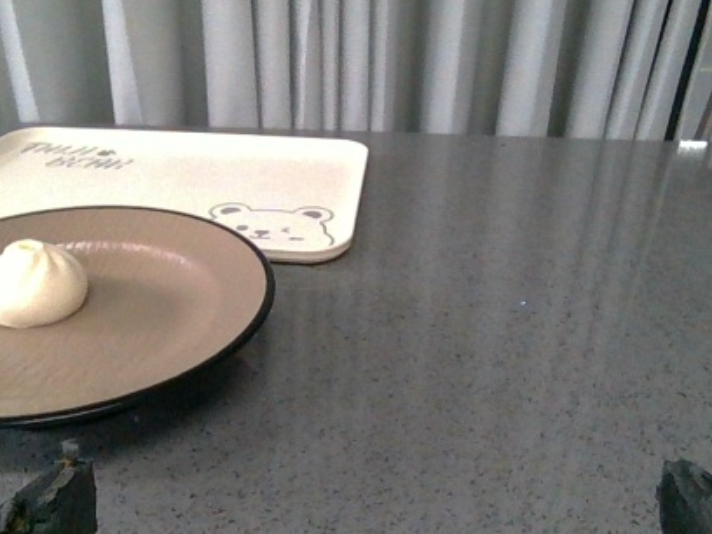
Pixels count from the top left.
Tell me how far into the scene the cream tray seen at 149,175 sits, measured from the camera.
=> 64.9 centimetres
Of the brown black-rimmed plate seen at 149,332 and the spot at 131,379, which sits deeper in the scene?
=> the brown black-rimmed plate seen at 149,332
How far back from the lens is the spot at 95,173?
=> 65.0 centimetres
